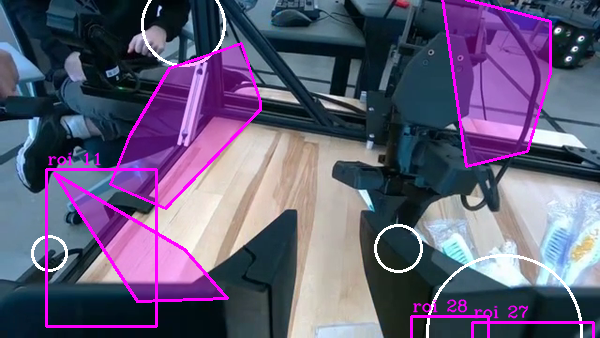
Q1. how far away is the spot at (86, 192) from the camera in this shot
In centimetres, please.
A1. 134.5 cm

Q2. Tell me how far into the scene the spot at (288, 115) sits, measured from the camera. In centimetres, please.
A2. 60.2 cm

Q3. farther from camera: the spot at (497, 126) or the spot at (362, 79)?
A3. the spot at (362, 79)

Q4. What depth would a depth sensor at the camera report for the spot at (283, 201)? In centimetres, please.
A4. 43.6 cm

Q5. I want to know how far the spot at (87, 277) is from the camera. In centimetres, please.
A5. 32.0 cm

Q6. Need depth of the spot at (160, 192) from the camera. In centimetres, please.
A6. 42.6 cm

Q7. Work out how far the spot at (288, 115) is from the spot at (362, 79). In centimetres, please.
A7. 42.7 cm

